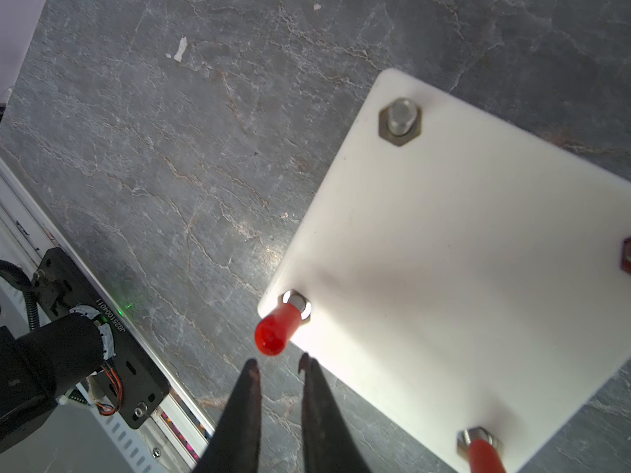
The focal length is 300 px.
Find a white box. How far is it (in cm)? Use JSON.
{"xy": [472, 273], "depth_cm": 10.1}
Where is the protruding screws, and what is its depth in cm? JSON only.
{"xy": [399, 120], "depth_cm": 10.1}
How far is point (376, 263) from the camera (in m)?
0.11
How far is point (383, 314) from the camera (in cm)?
11.3
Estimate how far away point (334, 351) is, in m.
0.12
